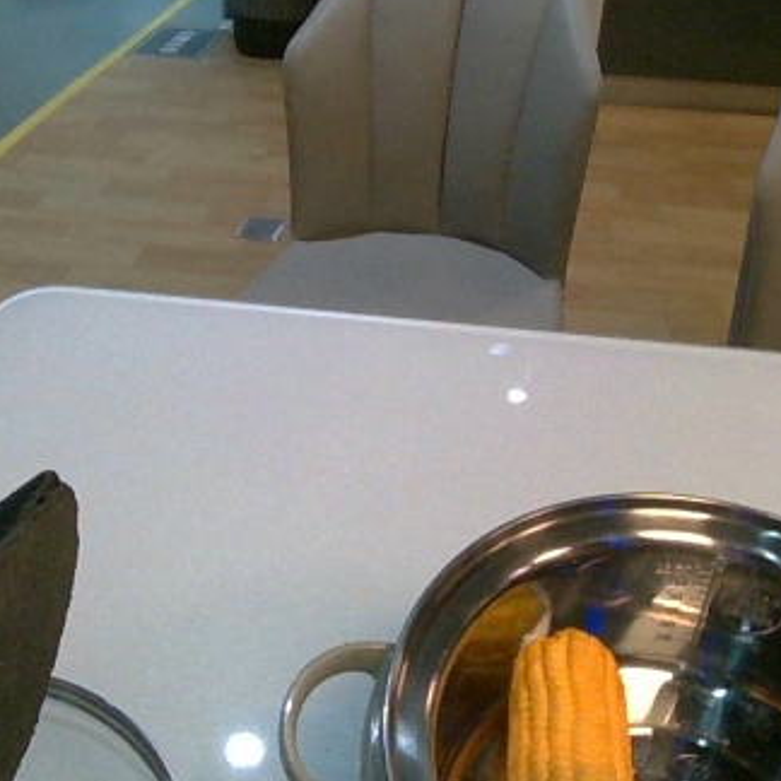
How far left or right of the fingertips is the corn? right 5.8 cm
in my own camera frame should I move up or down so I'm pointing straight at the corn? down
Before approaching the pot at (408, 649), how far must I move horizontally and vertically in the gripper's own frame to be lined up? right 0.1 cm, down 21.0 cm
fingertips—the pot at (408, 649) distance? 26.5 cm
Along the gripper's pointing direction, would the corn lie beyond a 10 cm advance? yes
